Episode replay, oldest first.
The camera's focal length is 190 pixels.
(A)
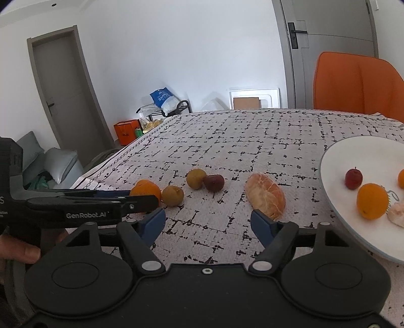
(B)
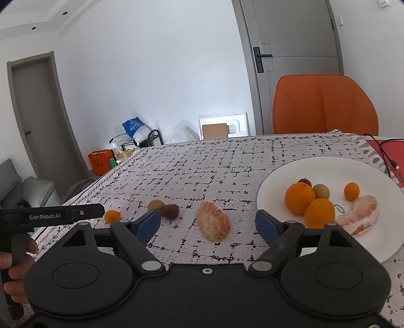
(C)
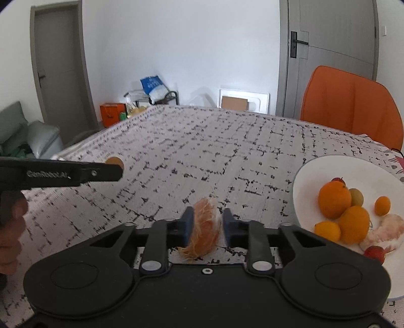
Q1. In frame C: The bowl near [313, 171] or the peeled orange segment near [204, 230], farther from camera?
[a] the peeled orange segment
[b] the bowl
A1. [b]

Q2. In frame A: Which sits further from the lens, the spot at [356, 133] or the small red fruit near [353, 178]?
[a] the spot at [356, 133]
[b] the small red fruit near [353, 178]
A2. [a]

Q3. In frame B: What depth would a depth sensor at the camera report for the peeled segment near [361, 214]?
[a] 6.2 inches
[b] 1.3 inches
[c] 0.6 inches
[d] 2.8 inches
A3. [a]

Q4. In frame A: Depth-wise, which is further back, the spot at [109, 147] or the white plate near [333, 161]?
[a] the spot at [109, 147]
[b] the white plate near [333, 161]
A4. [a]

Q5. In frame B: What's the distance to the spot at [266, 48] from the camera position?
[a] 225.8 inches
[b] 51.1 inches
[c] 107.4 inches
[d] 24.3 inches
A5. [b]

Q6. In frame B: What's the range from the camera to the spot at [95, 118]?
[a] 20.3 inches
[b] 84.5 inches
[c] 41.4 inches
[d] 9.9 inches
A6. [b]

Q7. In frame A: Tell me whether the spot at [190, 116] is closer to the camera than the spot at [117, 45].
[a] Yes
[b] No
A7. [a]

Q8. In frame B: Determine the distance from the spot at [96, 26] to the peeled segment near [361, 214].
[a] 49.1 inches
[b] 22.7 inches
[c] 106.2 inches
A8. [c]

